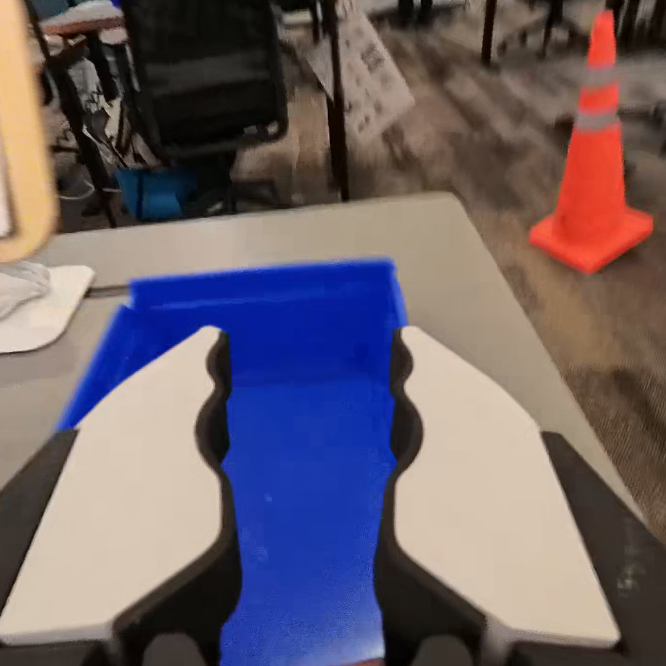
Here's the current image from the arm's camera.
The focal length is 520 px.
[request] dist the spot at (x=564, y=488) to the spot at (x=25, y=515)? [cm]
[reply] 8.1cm.
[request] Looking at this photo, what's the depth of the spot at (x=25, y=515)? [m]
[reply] 0.071m.
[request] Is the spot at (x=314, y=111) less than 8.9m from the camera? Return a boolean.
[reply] True
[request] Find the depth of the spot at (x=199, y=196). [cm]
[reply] 232.5cm.
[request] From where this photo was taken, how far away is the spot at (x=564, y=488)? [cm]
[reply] 8.1cm.
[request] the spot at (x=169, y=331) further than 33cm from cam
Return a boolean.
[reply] True
